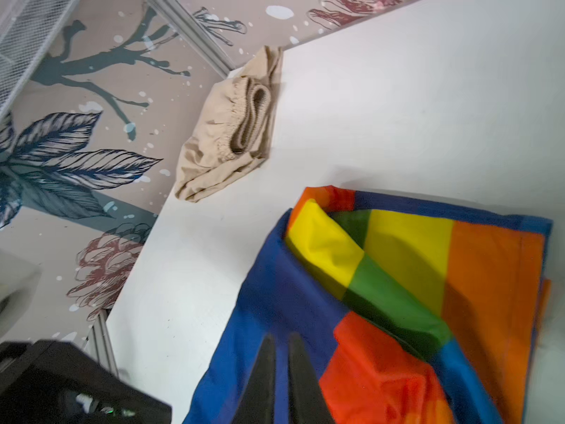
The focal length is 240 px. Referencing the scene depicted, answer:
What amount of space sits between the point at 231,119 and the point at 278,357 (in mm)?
383

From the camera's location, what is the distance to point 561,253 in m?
0.161

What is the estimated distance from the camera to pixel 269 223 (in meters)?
0.347

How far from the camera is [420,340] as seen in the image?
0.516ft

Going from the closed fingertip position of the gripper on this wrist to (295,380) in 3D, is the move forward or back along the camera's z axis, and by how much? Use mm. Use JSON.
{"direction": "back", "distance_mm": 26}

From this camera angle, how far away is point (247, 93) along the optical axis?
443 mm

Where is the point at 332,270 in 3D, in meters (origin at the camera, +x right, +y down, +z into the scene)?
(0.037, 0.041, 0.180)

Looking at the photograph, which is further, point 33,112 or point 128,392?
point 33,112

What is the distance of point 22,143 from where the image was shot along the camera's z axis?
0.484m

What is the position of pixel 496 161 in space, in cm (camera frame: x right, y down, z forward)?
(18.1, -4.0, 20.1)

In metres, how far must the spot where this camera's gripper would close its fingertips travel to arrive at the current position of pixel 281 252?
0.113

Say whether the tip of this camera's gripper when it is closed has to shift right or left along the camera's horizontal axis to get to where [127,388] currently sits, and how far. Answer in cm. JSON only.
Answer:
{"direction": "left", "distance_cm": 9.2}

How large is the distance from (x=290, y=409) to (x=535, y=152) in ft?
0.816

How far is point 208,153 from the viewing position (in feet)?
1.524

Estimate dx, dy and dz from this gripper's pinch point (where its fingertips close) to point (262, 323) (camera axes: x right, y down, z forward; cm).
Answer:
(-2.0, 5.9, 15.3)

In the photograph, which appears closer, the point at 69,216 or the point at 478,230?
the point at 478,230

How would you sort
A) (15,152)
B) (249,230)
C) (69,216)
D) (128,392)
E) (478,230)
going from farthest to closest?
(69,216)
(15,152)
(249,230)
(478,230)
(128,392)

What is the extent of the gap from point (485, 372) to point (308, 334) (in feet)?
0.398

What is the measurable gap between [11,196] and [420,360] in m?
0.743

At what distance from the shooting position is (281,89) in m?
0.461

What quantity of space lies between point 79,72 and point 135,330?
536 millimetres

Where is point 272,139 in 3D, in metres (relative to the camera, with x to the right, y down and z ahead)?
(-0.019, -0.121, 0.420)

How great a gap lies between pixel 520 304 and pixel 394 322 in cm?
7.8

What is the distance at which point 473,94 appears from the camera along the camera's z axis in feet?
0.761

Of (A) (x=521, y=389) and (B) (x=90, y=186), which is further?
(B) (x=90, y=186)

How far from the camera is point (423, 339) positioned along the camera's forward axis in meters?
0.157

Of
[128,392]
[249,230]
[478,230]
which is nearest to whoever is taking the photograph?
[128,392]
